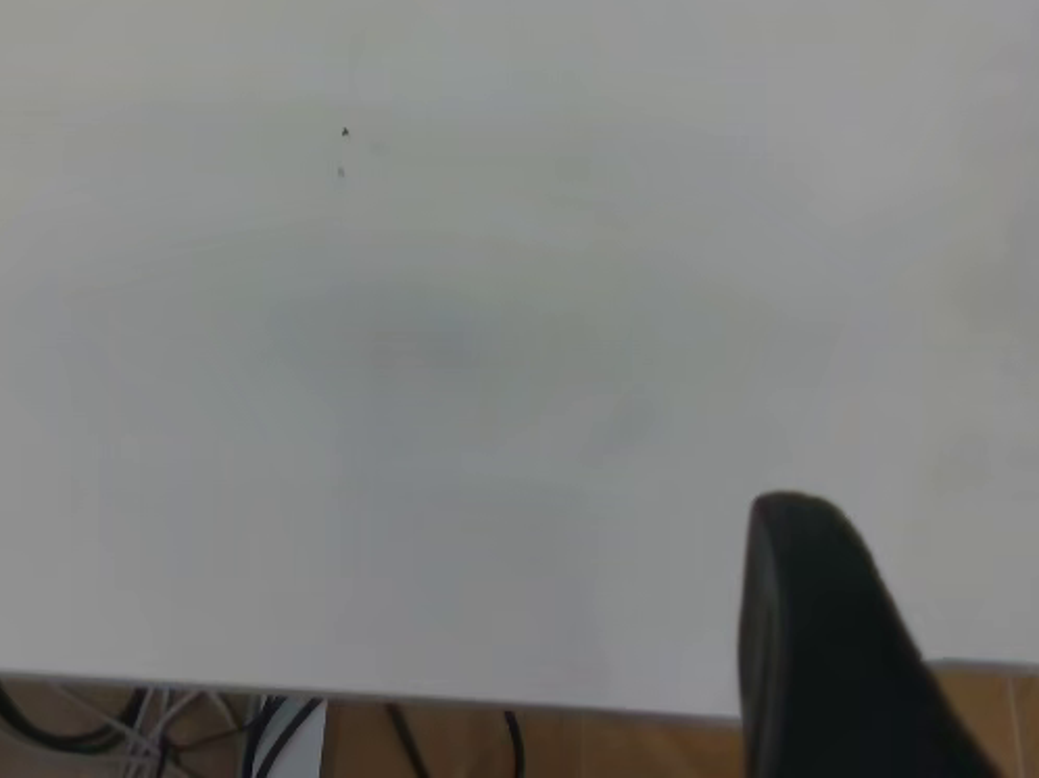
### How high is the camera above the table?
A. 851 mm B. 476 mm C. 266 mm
B. 476 mm

